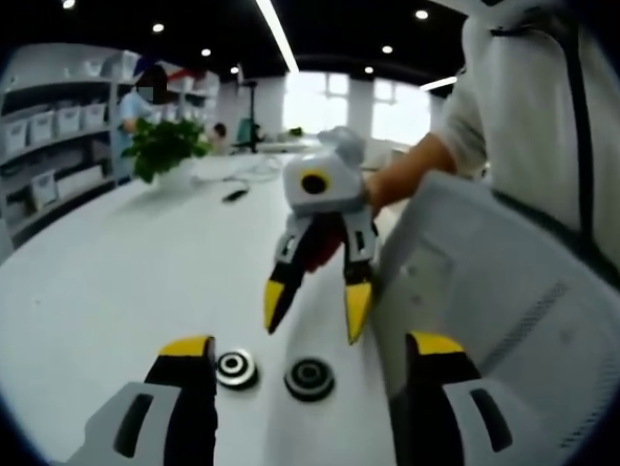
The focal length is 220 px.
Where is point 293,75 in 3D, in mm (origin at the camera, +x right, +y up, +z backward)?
(-378, 3646, -4232)

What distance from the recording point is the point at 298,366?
17.5cm

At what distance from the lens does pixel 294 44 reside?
3.23 metres

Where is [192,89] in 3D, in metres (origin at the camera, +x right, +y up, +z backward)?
(-1.982, 2.427, -2.833)

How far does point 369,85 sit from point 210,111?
3576 millimetres

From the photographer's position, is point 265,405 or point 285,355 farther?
point 285,355

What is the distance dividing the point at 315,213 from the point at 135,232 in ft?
1.56

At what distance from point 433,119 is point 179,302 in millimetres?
5940

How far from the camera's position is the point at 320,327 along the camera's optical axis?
0.24 meters

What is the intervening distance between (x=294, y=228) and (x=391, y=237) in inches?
6.26

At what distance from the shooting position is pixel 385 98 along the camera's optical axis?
4.33 m

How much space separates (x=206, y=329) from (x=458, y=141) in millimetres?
449

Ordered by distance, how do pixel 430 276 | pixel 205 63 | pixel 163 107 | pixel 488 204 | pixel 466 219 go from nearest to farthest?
pixel 488 204
pixel 466 219
pixel 430 276
pixel 163 107
pixel 205 63

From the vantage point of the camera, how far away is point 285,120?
4.62m

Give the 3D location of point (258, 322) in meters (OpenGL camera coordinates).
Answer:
(-0.060, -0.105, -0.243)

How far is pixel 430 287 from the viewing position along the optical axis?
22.5 cm

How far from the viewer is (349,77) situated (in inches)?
164.74

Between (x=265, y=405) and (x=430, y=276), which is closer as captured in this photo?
(x=265, y=405)

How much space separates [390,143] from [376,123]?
57.7 cm

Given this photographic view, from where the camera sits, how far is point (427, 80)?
3.79 metres

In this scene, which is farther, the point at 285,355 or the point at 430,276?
the point at 430,276

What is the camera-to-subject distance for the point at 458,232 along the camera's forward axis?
20.9cm

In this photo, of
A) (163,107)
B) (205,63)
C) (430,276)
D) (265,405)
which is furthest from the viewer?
(205,63)
